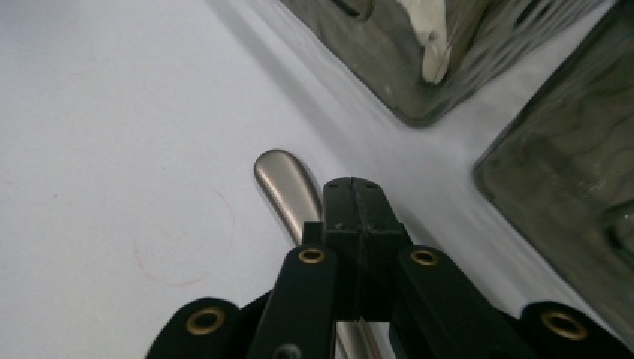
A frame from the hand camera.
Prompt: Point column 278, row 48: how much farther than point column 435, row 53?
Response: 5.8 cm

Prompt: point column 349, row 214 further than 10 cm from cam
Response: no

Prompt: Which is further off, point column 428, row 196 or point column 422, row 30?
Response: point column 428, row 196

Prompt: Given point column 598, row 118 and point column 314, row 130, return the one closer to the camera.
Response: point column 598, row 118

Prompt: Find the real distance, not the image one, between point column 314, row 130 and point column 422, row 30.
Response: 5.8 cm

